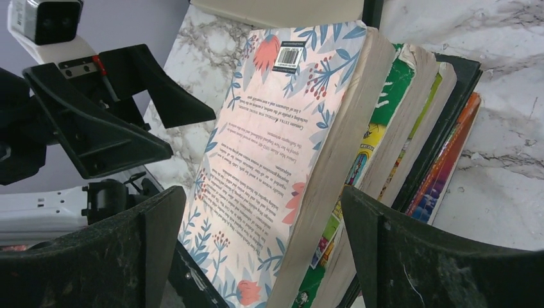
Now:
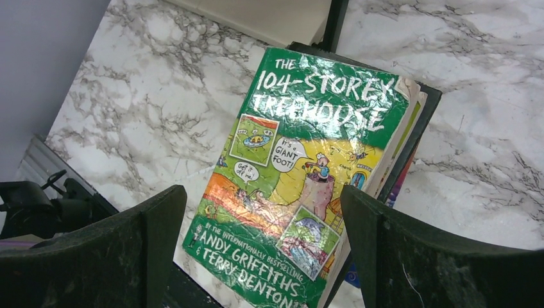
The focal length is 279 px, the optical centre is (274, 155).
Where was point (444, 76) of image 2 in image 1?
[509, 53]
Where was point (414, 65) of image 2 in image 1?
[470, 44]
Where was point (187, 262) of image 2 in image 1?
hidden
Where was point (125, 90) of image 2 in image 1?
hidden
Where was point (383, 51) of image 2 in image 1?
[432, 34]
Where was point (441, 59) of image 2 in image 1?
[505, 33]
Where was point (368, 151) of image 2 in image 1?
[372, 130]
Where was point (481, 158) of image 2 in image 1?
out of view
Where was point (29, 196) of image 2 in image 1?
[110, 190]
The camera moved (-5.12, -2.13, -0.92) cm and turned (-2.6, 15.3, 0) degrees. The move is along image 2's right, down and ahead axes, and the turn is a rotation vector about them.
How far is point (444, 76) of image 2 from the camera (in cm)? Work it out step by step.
In image 1: (509, 53)
Lens distortion: small
Corrected for the turn = (509, 53) rotated by (2.6, -15.3, 0) degrees = (405, 56)
Disparity in x = 405 - 444 = -39 px
Pixels from centre = 405 - 274 = 131 px
Depth = (focal length * move right - pixels from centre * move ahead) / disparity = (279 * (-5.12) - 131 * (-0.92)) / (-39) = (-1428.48 - (-120.52)) / (-39) = -1307.96 / (-39) = 33.5 cm
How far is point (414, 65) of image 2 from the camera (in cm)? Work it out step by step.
In image 1: (470, 44)
Lens distortion: small
Corrected for the turn = (470, 44) rotated by (2.6, -15.3, 0) degrees = (377, 45)
Disparity in x = 377 - 414 = -37 px
Pixels from centre = 377 - 274 = 103 px
Depth = (focal length * move right - pixels from centre * move ahead) / disparity = (279 * (-5.12) - 103 * (-0.92)) / (-37) = (-1428.48 - (-94.76)) / (-37) = -1333.72 / (-37) = 36.0 cm
